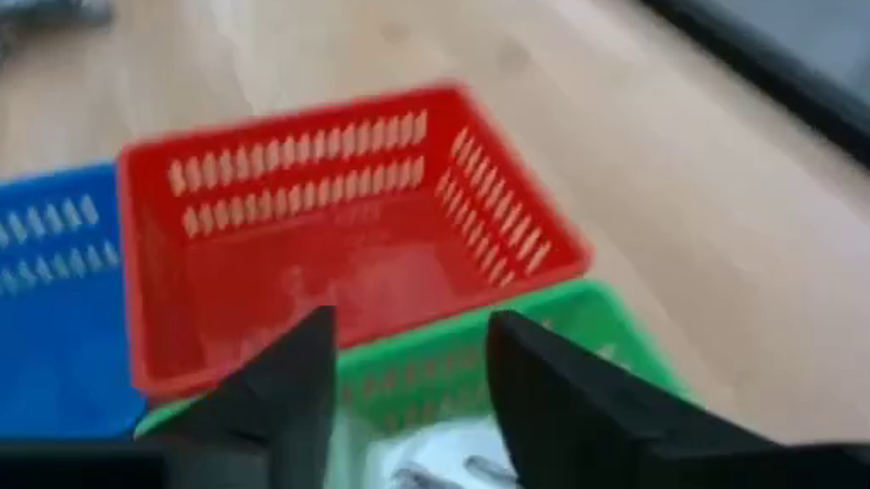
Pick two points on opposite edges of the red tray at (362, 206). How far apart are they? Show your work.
Real size ≈ 15.2 cm
Edges: (126, 281), (520, 163)
Apparent size = sqrt((520 - 126)^2 + (281 - 163)^2) = 411 px
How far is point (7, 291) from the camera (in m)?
0.235
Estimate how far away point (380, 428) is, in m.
0.186
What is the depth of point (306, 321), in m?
0.096
